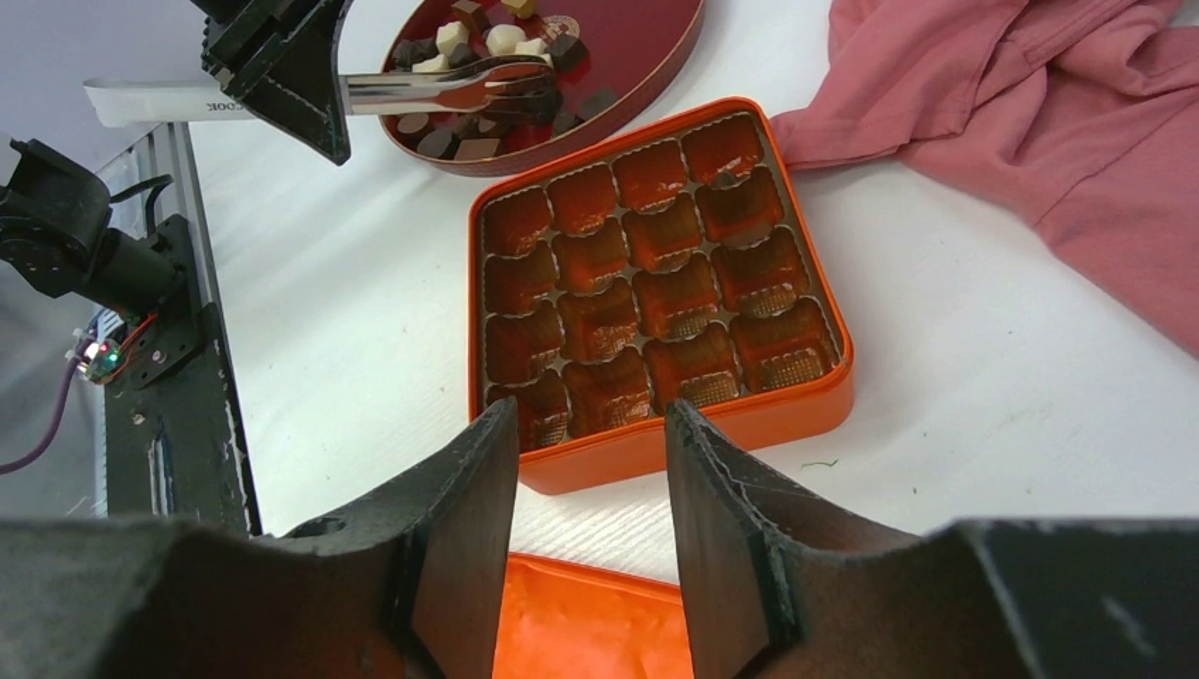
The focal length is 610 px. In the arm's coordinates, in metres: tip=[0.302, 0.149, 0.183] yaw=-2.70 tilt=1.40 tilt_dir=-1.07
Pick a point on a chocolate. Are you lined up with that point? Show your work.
Chocolate: pixel (567, 50)
Where the gripper would land if it went straight down: (712, 543)
Gap right in the picture ≈ -0.078 m
Gap up in the picture ≈ 0.378 m
Picture right, in the arm's axes = (cos(yaw), sin(yaw)) = (cos(-2.70), sin(-2.70)) = (-0.904, -0.427)
Picture up, in the arm's axes = (-sin(yaw), cos(yaw)) = (0.427, -0.904)
Move = gap right × picture right + gap up × picture up = -0.078 × (-0.904, -0.427) + 0.378 × (0.427, -0.904) = (0.232, -0.308) m
New position = tip + move = (0.302, 0.149) + (0.232, -0.308) = (0.534, -0.159) m
Distance to move = √(0.232² + (-0.308)²) = 0.386 m
Lined up (within 0.02 m)? 0.386 ≥ 0.02, so no
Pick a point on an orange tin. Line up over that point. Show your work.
Orange tin: pixel (651, 296)
Where the gripper would land if it went straight down: (712, 543)
Gap right in the picture ≈ -0.019 m
Gap up in the picture ≈ 0.130 m
Picture right, in the arm's axes = (cos(yaw), sin(yaw)) = (cos(-2.70), sin(-2.70)) = (-0.904, -0.427)
Picture up, in the arm's axes = (-sin(yaw), cos(yaw)) = (0.427, -0.904)
Move = gap right × picture right + gap up × picture up = -0.019 × (-0.904, -0.427) + 0.130 × (0.427, -0.904) = (0.073, -0.109) m
New position = tip + move = (0.302, 0.149) + (0.073, -0.109) = (0.375, 0.040) m
Distance to move = √(0.073² + (-0.109)²) = 0.131 m
Already lined up (within 0.02 m)? 0.131 ≥ 0.02, so no
